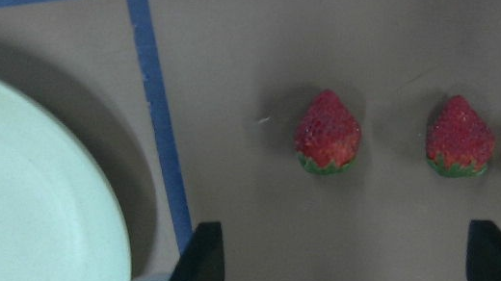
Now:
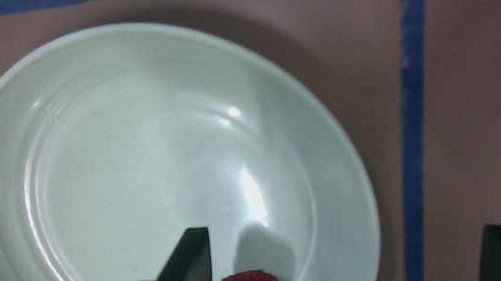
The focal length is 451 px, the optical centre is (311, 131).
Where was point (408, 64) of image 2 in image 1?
[148, 78]
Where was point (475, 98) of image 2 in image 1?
[211, 105]
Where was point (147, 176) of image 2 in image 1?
out of view
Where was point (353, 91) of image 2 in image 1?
[103, 103]
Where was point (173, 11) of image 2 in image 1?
out of view
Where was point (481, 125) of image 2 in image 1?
[221, 128]
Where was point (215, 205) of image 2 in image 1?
out of view
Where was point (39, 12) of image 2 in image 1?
out of view
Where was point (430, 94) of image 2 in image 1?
[172, 104]
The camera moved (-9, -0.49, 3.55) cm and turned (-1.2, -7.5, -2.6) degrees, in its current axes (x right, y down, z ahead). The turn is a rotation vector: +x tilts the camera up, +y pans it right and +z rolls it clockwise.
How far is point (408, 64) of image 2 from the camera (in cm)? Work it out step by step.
Same point in image 1: (148, 78)
Lens distortion: small
With the camera's turn undone = (148, 78) rotated by (1.2, 7.5, 2.6) degrees = (214, 65)
Parallax in x = 214 - 408 = -194 px
Pixels from centre = 214 - 311 = -97 px
Depth = (focal length · move right - pixels from centre · move ahead) / parallax = (451 · (-9) - (-97) · 3.55) / (-194) = (-4059 - (-344.35)) / (-194) = -3714.65 / (-194) = 19.1 cm
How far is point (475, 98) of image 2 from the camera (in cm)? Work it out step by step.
Same point in image 1: (211, 105)
Lens distortion: small
With the camera's turn undone = (211, 105) rotated by (1.2, 7.5, 2.6) degrees = (273, 93)
Parallax in x = 273 - 475 = -202 px
Pixels from centre = 273 - 311 = -38 px
Depth = (focal length · move right - pixels from centre · move ahead) / parallax = (451 · (-9) - (-38) · 3.55) / (-202) = (-4059 - (-134.9)) / (-202) = -3924.1 / (-202) = 19.4 cm
